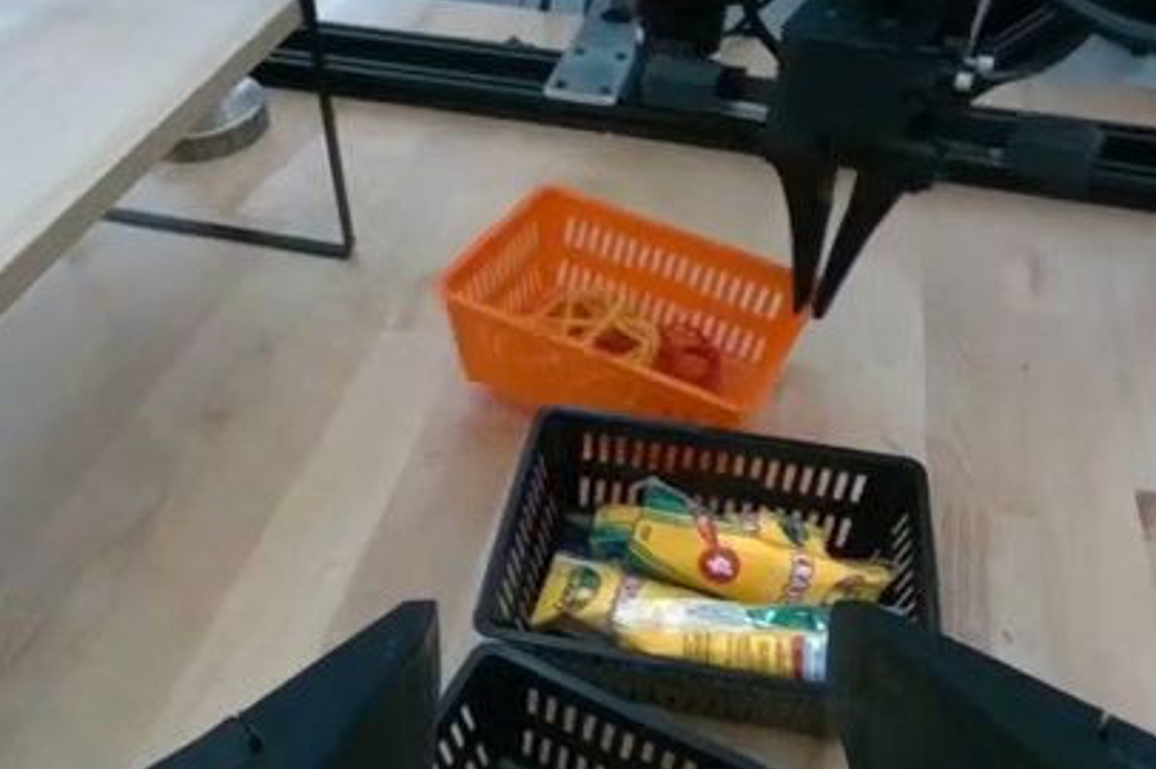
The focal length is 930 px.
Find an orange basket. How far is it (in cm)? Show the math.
Pixel: (573, 246)
Opposite edges: (457, 265), (776, 377)
Apparent span = sqrt((776 - 457)**2 + (377 - 265)**2) = 338 px
True span ~ 16.2 cm
Distance from the camera = focal length * true span / apparent span = 930 * 16.2 / 338 = 44.6 cm
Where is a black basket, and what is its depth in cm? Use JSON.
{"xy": [858, 491], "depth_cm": 37.1}
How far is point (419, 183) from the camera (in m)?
0.59
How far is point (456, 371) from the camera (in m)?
0.47
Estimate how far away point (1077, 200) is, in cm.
58.3
